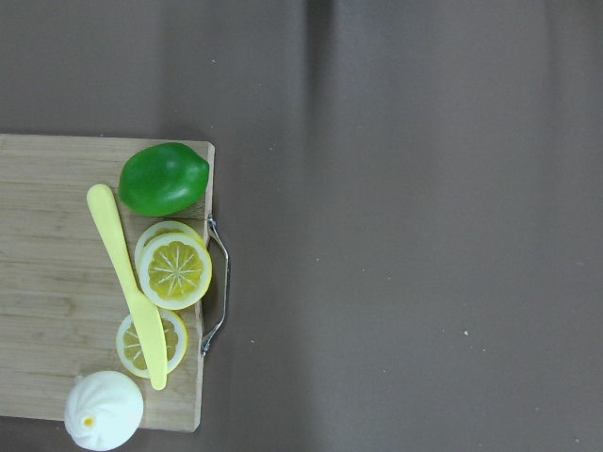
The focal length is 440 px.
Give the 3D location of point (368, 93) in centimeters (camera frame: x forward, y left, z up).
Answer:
(37.0, -5.6, 11.1)

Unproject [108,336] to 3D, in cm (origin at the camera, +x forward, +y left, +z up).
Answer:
(36.2, 16.1, -9.3)

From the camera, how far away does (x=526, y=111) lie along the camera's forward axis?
36.3 cm

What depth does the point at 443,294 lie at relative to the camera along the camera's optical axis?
0.363 metres

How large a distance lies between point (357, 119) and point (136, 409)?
29.7cm

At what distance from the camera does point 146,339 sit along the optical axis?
1.151ft

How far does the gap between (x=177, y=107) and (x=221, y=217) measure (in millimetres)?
104

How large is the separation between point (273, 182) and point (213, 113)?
0.262 ft

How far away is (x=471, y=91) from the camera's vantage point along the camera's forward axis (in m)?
0.366

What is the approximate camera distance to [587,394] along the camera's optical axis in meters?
0.355

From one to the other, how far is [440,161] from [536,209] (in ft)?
0.289

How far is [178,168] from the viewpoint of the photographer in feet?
1.041

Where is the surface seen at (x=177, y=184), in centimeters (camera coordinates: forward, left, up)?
(31.8, 9.1, 3.0)

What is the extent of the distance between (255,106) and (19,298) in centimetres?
25.8

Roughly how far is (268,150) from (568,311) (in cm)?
28.3

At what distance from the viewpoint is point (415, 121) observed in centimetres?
36.8

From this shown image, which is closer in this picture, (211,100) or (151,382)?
(151,382)

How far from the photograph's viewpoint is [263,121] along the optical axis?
37.5cm

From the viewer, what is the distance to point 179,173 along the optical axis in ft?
1.041
